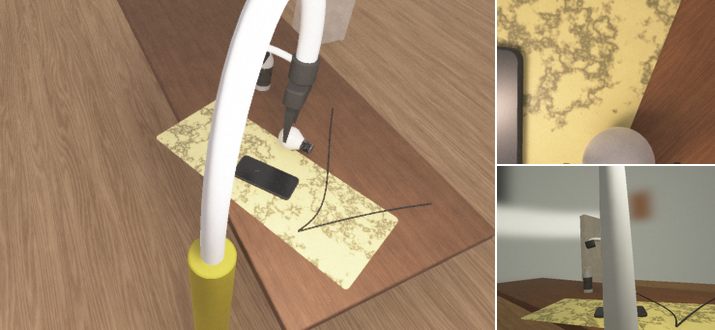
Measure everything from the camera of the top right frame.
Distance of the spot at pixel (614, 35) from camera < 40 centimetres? yep
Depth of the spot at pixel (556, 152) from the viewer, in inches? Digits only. 8.9
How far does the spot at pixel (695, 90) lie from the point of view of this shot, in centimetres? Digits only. 20.3
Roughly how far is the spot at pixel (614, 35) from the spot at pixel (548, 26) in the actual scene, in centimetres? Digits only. 5.2
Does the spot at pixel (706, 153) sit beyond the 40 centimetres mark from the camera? nope
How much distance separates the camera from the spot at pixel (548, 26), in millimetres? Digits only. 204
